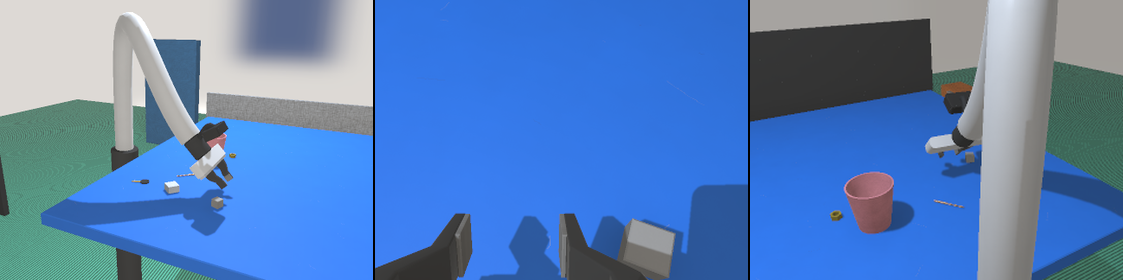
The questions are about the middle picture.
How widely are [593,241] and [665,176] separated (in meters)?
0.057

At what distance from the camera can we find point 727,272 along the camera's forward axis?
0.471ft

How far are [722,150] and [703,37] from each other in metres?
0.099

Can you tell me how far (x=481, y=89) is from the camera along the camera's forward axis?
0.654 feet

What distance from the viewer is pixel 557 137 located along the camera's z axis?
180 mm

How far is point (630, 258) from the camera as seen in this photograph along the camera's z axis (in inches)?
5.00

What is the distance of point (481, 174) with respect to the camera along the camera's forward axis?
6.54 inches

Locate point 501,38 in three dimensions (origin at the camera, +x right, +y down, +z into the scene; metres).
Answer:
(-0.049, -0.083, 0.226)

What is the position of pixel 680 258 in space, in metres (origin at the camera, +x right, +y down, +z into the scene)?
(0.059, 0.059, 0.146)

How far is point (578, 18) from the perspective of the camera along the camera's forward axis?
9.39 inches

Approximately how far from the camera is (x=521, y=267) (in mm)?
142

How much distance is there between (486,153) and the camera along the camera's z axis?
0.174 metres

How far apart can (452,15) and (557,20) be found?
93 mm

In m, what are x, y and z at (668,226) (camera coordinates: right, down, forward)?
(0.056, 0.046, 0.154)

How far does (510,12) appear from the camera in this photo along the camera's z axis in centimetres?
24.2
